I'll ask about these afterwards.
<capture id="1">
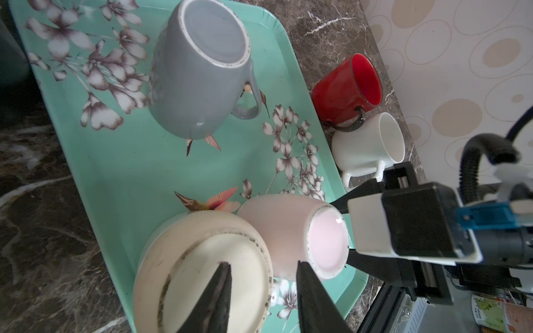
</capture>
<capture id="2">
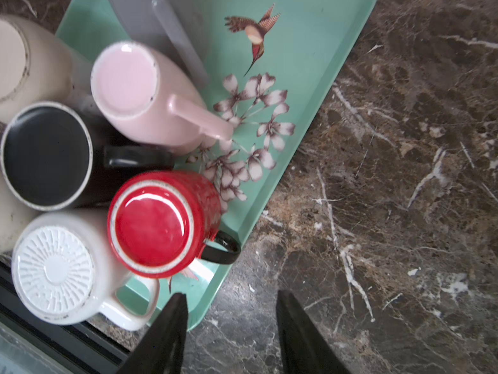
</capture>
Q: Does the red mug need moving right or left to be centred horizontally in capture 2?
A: right
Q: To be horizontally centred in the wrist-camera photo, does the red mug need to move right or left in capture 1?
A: left
